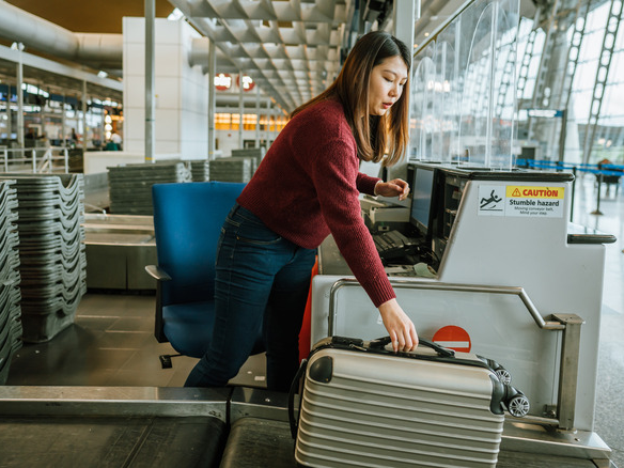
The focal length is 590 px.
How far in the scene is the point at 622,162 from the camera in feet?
52.1

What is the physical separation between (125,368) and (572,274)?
2455mm

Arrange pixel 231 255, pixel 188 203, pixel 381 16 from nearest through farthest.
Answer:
pixel 231 255 → pixel 188 203 → pixel 381 16

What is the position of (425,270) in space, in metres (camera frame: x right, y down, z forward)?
(0.40, 0.13, 2.03)

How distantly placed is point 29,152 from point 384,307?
24.1 meters

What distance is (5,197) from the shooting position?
306 centimetres

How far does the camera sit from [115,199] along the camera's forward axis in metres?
7.34

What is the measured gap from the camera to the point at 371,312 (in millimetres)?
1886

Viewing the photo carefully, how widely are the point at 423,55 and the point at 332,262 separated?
11.0 ft

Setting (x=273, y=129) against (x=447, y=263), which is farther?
(x=273, y=129)

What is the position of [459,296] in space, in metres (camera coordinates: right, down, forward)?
(0.48, 0.20, 1.88)

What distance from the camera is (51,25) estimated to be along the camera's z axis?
1762 centimetres

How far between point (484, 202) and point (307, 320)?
0.72 m

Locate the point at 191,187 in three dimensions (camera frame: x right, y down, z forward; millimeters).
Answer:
(-522, -202, 2569)

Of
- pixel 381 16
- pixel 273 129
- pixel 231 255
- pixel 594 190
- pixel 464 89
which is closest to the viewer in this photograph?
pixel 231 255

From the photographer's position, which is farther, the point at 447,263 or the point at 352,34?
the point at 352,34

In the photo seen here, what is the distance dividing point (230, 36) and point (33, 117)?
80.6 feet

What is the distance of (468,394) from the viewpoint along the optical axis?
4.47ft

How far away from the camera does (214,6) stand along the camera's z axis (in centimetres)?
771

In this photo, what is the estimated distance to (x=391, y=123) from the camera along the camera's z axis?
6.06 feet

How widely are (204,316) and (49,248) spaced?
5.92ft

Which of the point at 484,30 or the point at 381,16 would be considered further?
the point at 381,16

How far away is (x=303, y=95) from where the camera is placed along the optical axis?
23092 mm
